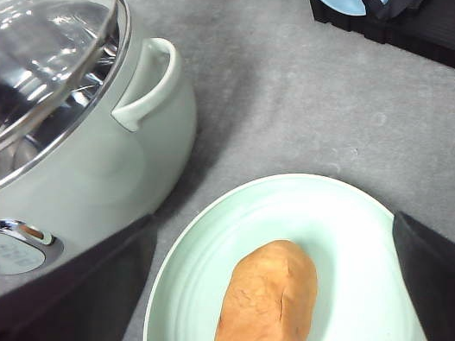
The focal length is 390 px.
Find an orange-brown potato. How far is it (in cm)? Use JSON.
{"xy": [268, 293], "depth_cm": 23.8}
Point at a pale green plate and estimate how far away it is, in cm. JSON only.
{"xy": [353, 219], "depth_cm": 29.7}
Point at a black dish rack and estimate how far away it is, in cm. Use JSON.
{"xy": [441, 22], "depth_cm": 38.4}
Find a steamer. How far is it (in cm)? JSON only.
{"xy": [95, 167], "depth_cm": 27.4}
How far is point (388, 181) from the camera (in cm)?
31.7
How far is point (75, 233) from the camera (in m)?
0.292
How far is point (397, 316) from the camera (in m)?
0.258
